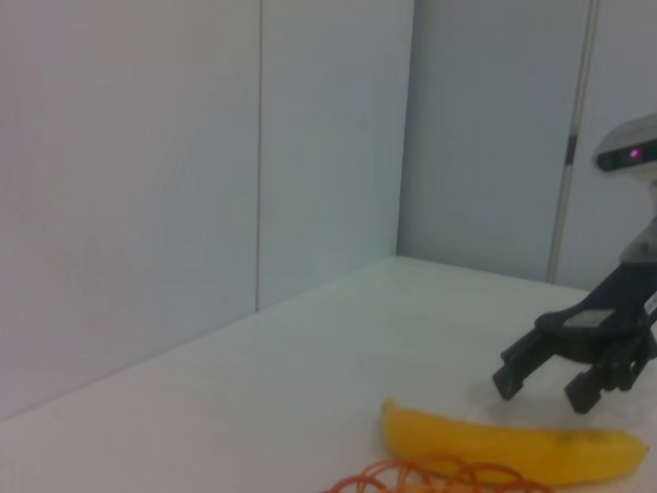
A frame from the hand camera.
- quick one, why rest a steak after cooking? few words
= so it keeps its juices
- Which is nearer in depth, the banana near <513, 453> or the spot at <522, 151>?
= banana near <513, 453>
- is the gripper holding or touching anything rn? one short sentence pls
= The gripper isn't holding anything; its fingers are open and empty.
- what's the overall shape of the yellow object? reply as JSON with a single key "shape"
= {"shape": "long and slightly curved"}
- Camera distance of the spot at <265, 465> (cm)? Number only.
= 47.2
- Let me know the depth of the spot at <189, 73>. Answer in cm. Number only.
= 62.4
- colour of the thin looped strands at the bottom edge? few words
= orange-red
